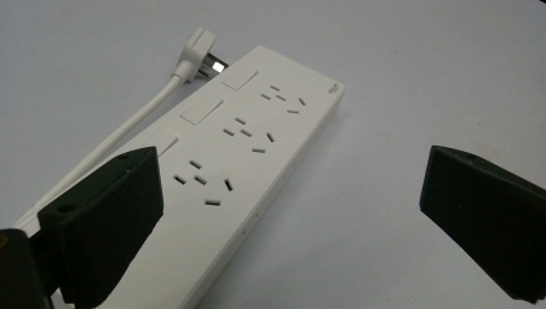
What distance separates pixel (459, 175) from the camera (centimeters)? 8.1 cm
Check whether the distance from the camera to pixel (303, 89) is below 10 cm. no
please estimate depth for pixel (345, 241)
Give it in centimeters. 17.1 cm
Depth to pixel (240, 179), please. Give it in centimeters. 15.7 cm
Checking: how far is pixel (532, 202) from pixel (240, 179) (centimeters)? 12.1 cm
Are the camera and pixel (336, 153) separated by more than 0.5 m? no
